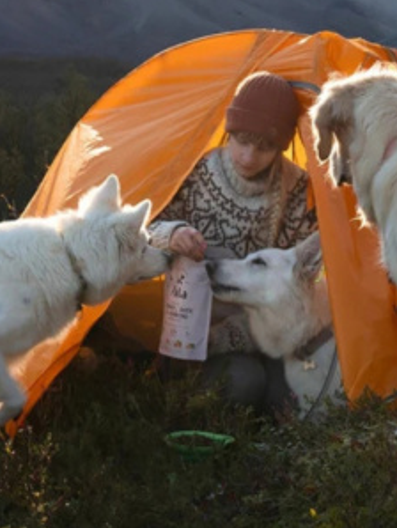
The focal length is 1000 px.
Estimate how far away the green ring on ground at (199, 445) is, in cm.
536.7
